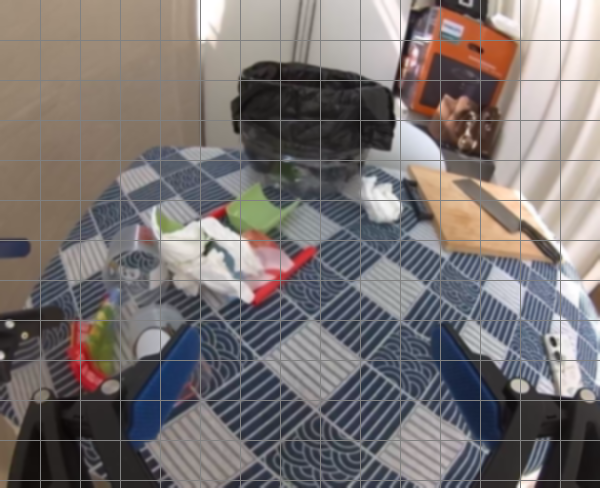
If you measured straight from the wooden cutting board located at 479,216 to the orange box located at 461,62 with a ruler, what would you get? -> About 0.925 metres
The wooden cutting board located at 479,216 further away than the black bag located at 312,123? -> Yep
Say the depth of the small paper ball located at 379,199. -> About 0.416 metres
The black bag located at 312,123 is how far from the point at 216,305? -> About 0.257 metres
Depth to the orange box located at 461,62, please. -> About 0.912 metres
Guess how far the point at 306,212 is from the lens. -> About 0.444 metres
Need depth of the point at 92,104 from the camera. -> About 0.529 metres
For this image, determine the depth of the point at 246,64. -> About 1.235 metres
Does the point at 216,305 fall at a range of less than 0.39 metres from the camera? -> Yep
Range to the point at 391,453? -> About 0.204 metres
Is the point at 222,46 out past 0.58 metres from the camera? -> Yep
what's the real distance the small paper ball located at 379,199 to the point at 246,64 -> About 1.244 metres
